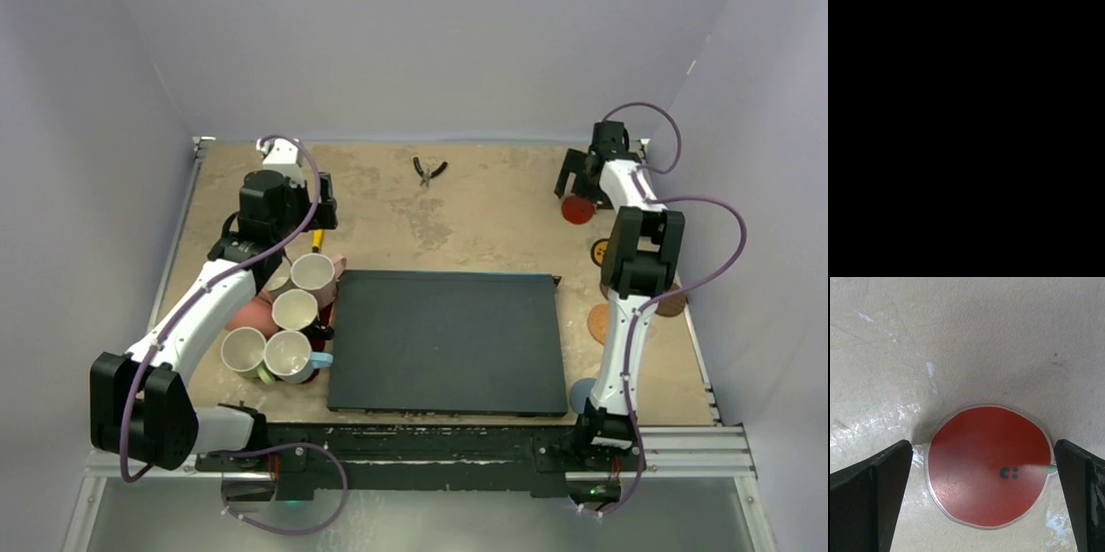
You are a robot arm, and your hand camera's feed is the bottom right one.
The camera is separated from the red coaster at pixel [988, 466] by 15 centimetres.
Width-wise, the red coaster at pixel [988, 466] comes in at 8 centimetres.
